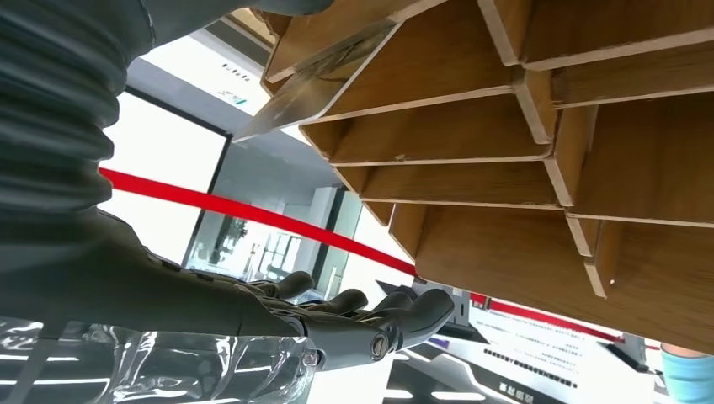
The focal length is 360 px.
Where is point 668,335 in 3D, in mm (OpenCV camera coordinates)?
(109, 45, 125)

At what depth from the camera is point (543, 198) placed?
4.70 inches

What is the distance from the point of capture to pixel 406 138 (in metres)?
0.144

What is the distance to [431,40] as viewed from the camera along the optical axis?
122 millimetres

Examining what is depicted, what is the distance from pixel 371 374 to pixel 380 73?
395.7cm

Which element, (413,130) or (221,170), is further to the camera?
(221,170)

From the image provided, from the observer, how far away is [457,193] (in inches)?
5.70

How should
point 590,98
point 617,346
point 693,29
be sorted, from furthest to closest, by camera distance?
point 617,346, point 590,98, point 693,29

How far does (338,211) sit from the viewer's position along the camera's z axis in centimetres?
394.6

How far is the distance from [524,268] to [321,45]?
13.0 centimetres

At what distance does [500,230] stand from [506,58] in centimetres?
11.2

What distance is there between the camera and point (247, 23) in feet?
0.858

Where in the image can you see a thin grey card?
[324, 71]

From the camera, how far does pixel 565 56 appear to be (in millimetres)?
81

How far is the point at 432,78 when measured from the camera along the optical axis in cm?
11.4

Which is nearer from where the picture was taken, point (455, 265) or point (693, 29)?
point (693, 29)

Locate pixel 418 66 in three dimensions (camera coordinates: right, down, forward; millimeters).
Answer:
(21, -47, 121)

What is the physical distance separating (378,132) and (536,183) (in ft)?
0.220
